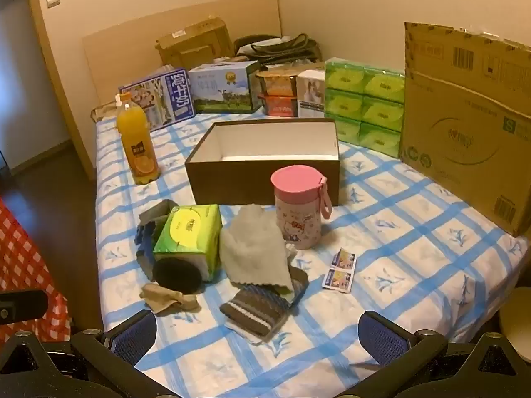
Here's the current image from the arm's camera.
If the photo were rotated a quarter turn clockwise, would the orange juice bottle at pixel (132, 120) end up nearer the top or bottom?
top

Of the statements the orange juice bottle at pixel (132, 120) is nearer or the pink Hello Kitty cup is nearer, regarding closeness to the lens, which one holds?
the pink Hello Kitty cup is nearer

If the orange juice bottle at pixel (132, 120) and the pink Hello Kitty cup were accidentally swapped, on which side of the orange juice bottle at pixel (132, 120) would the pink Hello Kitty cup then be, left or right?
left

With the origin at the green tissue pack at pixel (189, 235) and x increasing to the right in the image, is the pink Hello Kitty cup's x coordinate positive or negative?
positive

